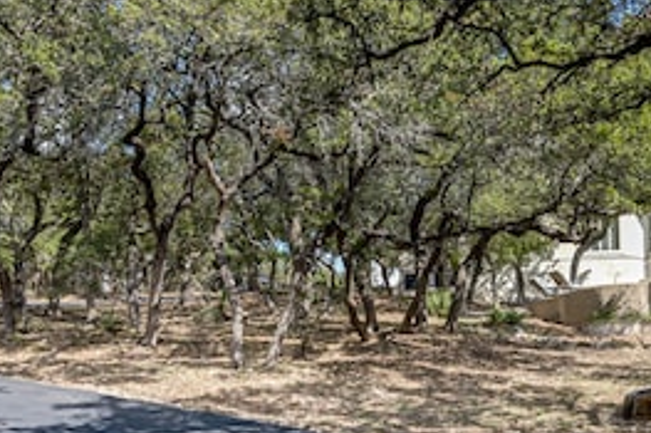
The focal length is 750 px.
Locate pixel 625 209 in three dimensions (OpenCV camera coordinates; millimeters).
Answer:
(6554, -156, 15623)

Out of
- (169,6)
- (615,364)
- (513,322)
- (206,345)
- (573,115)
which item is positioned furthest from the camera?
(513,322)

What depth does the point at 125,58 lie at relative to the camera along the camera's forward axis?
1247 centimetres

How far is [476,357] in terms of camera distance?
14.7 meters

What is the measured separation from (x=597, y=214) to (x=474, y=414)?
7511mm

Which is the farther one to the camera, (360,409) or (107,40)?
(107,40)

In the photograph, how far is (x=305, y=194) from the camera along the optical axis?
1424 cm

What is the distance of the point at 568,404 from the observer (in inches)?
385

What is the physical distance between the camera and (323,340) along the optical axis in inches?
697

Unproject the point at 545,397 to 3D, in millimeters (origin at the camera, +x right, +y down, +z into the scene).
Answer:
(3256, 2667, 10481)

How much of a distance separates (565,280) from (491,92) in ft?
64.7

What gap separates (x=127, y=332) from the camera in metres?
19.3

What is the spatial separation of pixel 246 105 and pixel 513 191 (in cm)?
784

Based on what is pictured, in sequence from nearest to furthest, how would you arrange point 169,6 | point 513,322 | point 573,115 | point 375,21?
1. point 375,21
2. point 573,115
3. point 169,6
4. point 513,322

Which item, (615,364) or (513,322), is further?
(513,322)

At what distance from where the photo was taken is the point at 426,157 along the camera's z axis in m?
13.3

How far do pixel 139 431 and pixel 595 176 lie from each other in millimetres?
9830

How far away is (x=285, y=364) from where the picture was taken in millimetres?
13926

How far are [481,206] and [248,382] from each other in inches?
366

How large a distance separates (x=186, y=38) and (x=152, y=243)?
38.2 ft

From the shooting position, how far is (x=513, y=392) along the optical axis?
11027mm

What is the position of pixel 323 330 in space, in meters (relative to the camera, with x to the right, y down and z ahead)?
(0.00, 3.08, 19.90)

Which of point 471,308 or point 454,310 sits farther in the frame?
point 471,308
